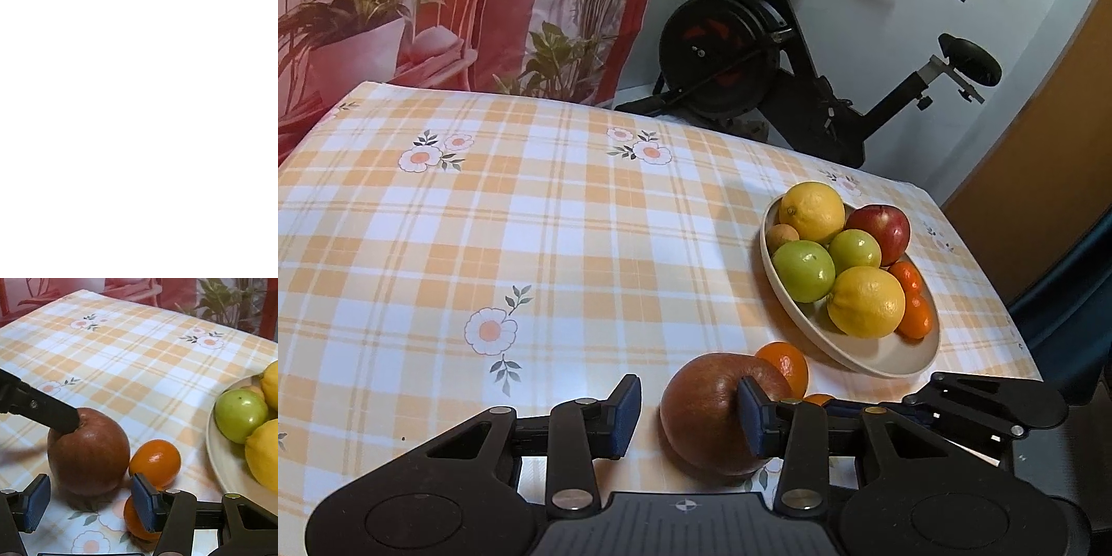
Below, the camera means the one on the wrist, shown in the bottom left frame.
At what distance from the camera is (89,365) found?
0.339m

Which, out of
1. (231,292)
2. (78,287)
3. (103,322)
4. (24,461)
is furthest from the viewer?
(231,292)

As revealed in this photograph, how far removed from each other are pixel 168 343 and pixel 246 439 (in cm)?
20.7

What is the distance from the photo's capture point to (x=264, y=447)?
17.5cm

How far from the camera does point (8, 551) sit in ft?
0.185

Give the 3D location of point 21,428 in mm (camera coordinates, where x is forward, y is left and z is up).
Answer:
(260, 118, -12)

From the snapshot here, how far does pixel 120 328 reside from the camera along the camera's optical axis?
413mm

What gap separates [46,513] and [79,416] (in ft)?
0.270

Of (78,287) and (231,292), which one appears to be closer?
(78,287)

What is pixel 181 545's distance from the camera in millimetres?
66

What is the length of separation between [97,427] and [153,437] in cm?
8.1

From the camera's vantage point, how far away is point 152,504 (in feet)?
0.334

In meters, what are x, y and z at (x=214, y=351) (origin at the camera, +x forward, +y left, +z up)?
(0.353, -0.103, 0.086)

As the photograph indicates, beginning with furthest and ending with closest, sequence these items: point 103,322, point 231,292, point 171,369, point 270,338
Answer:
point 270,338
point 231,292
point 103,322
point 171,369

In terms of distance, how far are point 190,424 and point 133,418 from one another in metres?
0.056

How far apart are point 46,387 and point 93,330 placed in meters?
0.150

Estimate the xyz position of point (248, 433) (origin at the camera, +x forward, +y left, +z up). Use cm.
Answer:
(20.7, -8.8, -1.3)

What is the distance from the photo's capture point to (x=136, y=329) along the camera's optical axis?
0.407 metres

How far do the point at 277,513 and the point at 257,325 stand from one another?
862mm

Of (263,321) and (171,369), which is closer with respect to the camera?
(171,369)

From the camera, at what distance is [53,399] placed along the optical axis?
158 mm

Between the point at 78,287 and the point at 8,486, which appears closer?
the point at 8,486

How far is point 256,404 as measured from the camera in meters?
0.210
